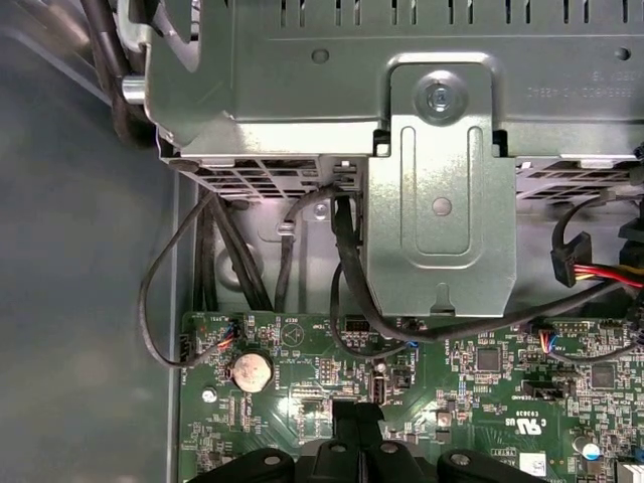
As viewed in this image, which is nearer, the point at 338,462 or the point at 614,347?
the point at 338,462

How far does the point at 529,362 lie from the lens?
0.672ft

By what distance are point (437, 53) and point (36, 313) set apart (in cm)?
15.1

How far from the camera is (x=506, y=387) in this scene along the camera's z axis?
0.672 ft

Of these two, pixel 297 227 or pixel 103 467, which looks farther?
pixel 297 227

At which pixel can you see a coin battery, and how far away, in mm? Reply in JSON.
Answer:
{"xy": [251, 371], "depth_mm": 205}

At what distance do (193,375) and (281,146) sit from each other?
14.1 cm

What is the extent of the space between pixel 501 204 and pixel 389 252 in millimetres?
39

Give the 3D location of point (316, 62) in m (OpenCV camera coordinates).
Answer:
(-0.002, -0.063, 0.135)

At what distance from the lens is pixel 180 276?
0.709ft

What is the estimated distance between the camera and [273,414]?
0.210 metres

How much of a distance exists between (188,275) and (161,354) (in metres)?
0.047

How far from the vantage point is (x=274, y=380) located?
0.692ft

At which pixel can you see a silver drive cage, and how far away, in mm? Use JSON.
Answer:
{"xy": [443, 181], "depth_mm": 130}

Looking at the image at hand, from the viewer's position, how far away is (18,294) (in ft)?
0.364

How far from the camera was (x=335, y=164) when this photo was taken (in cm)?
14.5

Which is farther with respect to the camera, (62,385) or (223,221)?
(223,221)

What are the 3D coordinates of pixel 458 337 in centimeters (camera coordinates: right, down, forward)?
(7.1, 4.7, 20.7)

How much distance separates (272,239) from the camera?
0.764 ft
